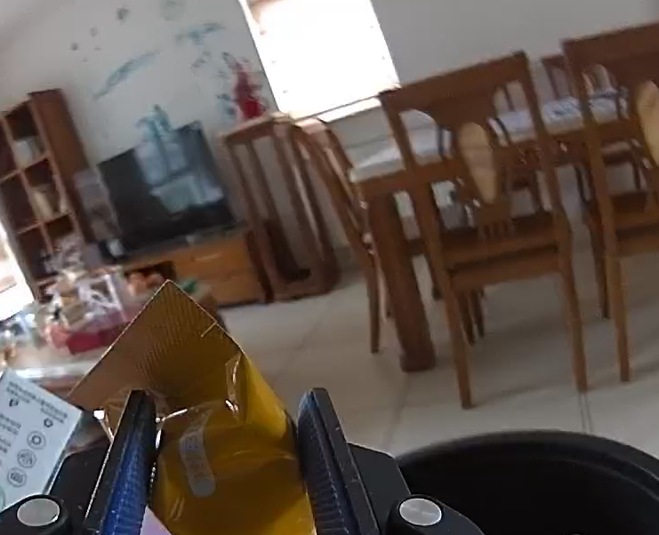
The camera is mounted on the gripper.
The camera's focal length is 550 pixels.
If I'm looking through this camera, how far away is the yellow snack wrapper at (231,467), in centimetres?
The yellow snack wrapper at (231,467) sits about 12.1 cm away.
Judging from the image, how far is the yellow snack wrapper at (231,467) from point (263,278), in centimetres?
approx 348.3 cm
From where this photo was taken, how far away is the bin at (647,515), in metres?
The bin at (647,515) sits about 0.261 m away.
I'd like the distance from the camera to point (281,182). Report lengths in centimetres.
364.7 cm or so.
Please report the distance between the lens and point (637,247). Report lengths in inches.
The depth is 59.8 in.
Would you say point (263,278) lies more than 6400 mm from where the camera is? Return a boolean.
False
